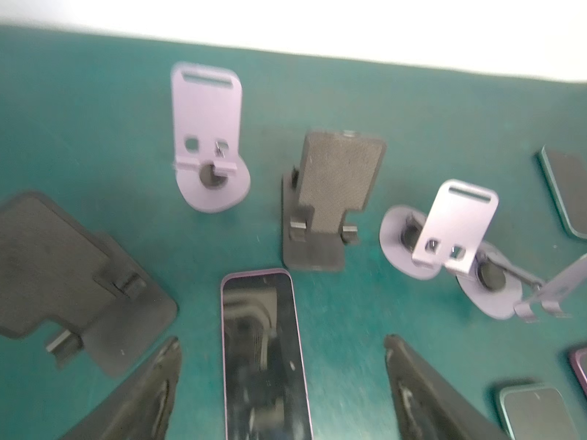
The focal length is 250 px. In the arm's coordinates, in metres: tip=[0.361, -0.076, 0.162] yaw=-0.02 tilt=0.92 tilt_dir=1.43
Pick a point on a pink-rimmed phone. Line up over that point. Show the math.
Pink-rimmed phone: at (262, 366)
Spot straight below the gripper: (255, 344)
Offset right in the image ≈ 0.006 m
Offset up in the image ≈ -0.017 m
Image right, in the arm's axes = (cos(yaw), sin(yaw)) = (cos(-0.02), sin(-0.02)) = (1.000, -0.020)
Image up, in the arm's axes = (-sin(yaw), cos(yaw)) = (0.020, 1.000)
Move = offset right * image right + offset up * image up = 0.006 * (1.000, -0.020) + (-0.017) * (0.020, 1.000) = (0.006, -0.017) m
Goal = tip + move = (0.361, -0.076) + (0.006, -0.017) = (0.367, -0.093) m
Length of the move = sqrt(0.006^2 + (-0.017)^2) = 0.018 m
Lined up already (within 0.02 m)? 0.018 < 0.02, so yes
